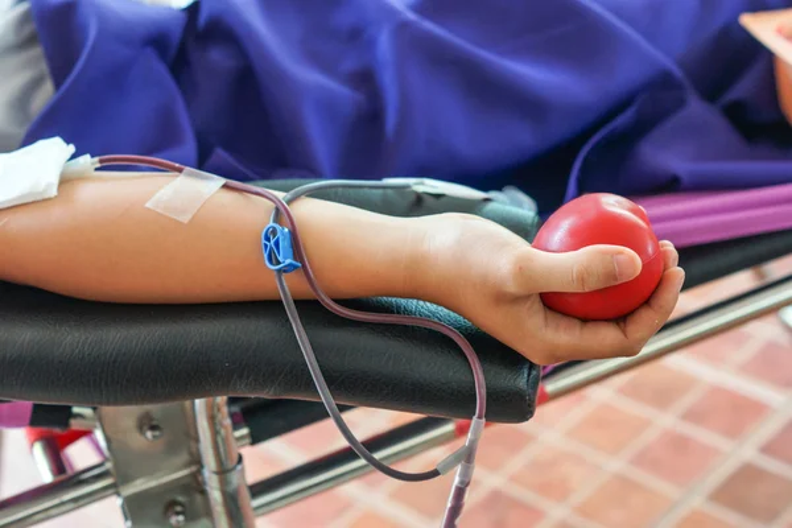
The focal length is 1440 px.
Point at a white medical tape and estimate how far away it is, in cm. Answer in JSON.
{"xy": [185, 194], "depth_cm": 80.0}
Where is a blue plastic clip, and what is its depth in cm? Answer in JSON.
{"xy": [279, 248], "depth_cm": 75.6}
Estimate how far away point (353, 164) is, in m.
1.041
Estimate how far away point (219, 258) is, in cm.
78.9
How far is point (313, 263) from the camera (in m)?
0.782
